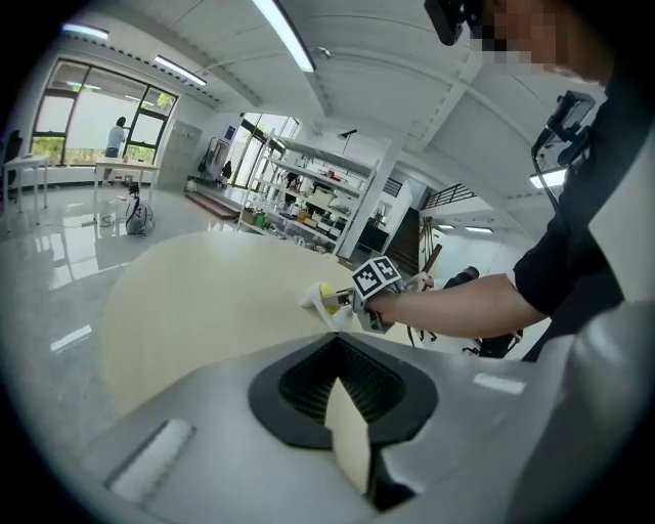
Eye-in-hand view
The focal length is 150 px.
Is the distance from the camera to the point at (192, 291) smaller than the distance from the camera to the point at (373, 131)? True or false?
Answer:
True.
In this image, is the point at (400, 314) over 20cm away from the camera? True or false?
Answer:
True.
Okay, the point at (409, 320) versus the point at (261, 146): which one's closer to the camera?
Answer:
The point at (409, 320).
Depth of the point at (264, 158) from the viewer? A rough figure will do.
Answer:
244cm.
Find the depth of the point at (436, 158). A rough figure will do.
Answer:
225cm.
